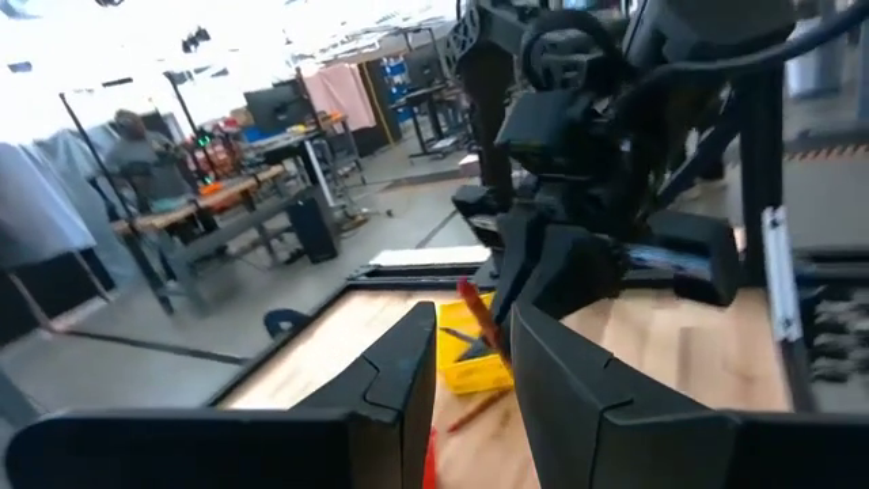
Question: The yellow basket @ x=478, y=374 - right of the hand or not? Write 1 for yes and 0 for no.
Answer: 1

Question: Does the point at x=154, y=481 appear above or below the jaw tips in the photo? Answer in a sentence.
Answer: The point at x=154, y=481 appears below the jaw tips in the photo.

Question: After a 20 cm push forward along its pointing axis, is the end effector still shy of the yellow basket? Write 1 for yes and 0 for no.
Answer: 1

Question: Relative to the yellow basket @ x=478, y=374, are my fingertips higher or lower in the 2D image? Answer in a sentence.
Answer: In the 2D image, the fingertips appear higher than the yellow basket @ x=478, y=374.

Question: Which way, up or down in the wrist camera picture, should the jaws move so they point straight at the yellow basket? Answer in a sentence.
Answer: In the wrist camera image, pointing straight at the yellow basket requires the gripper to move down.

